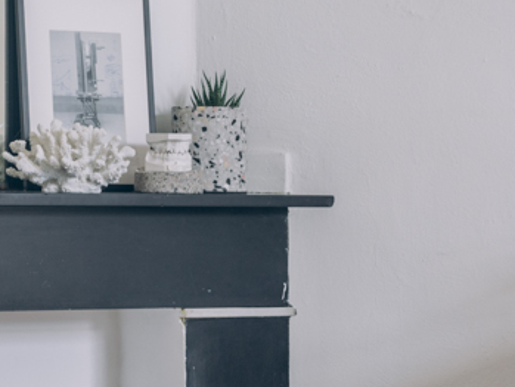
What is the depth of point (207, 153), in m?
2.869
